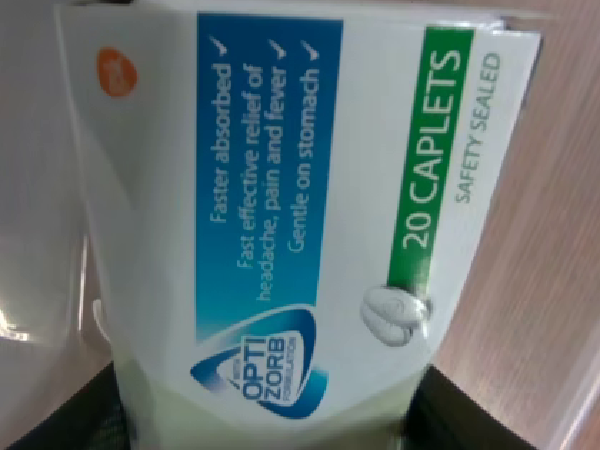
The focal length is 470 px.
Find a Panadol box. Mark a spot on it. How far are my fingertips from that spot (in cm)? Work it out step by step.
Where the fingertips would meet: pixel (267, 358), depth ~ 9.5 cm
Panadol box: pixel (295, 120), depth ~ 5.1 cm
Forward = object depth - fingertip depth = 5.1 - 9.5 = -4.4 cm
Right of the fingertips ~ 0.3 cm
Down from the fingertips ~ -4.2 cm
Distance = sqrt(forward**2 + right**2 + down**2) = sqrt((-4.4)**2 + 0.3**2 + (-4.2)**2) = 6.1 cm
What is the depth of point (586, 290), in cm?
18.0
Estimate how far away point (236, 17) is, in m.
0.047
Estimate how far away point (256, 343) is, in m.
0.061
